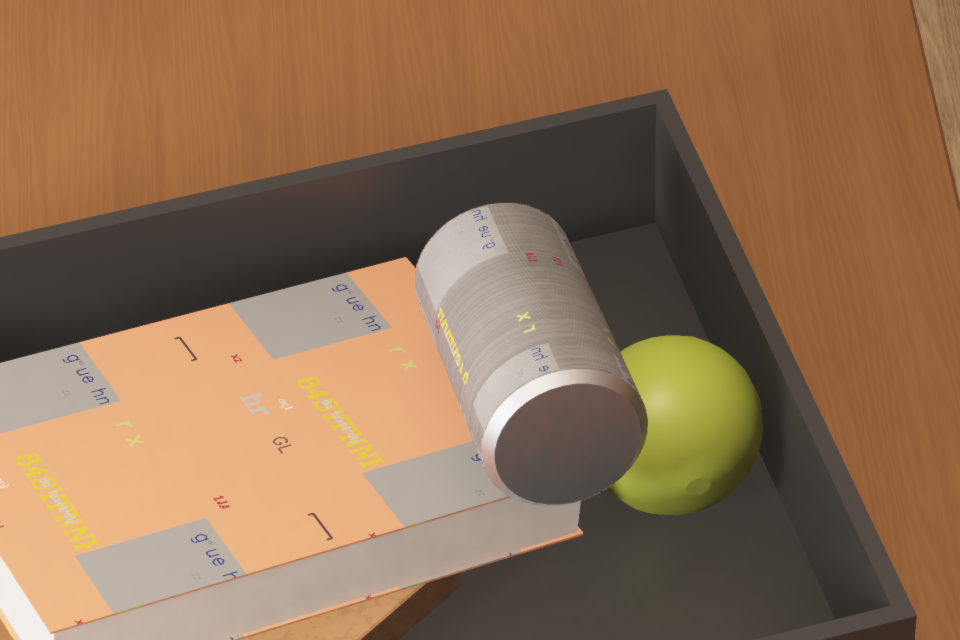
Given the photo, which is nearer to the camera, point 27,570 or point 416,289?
point 27,570

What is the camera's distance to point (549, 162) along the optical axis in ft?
5.000

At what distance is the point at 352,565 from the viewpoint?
4.491ft

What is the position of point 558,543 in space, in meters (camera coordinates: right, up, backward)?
(0.032, -0.091, -1.446)

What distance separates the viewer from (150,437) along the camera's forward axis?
1401mm

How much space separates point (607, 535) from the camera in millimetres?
1448

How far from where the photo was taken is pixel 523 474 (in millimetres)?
1366

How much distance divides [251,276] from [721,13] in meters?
0.284

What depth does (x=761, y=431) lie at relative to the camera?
1431 millimetres

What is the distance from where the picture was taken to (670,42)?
5.424 ft

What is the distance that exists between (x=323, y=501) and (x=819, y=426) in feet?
0.640

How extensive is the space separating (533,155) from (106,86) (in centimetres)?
23.6

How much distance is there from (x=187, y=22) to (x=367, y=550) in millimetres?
393

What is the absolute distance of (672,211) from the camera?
1.532m

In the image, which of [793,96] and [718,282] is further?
[793,96]

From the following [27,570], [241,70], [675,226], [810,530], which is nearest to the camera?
[27,570]

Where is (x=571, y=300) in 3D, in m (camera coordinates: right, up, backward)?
(0.036, 0.008, -1.387)
